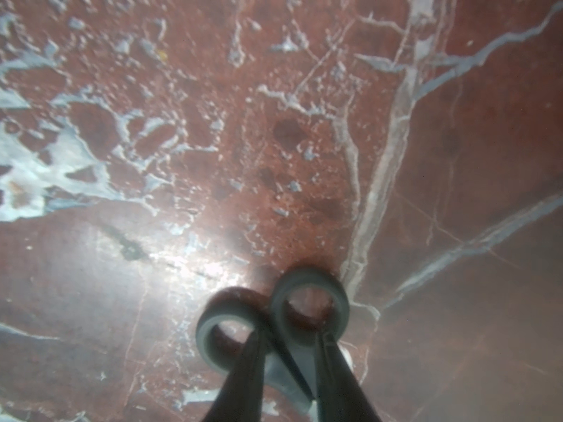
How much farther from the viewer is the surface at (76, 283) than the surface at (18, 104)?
~2.2cm

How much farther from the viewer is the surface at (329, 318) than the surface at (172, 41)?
~2.9cm

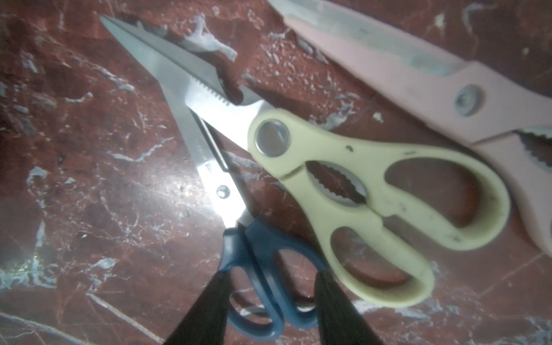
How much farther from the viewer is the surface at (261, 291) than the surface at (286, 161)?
~2.0cm

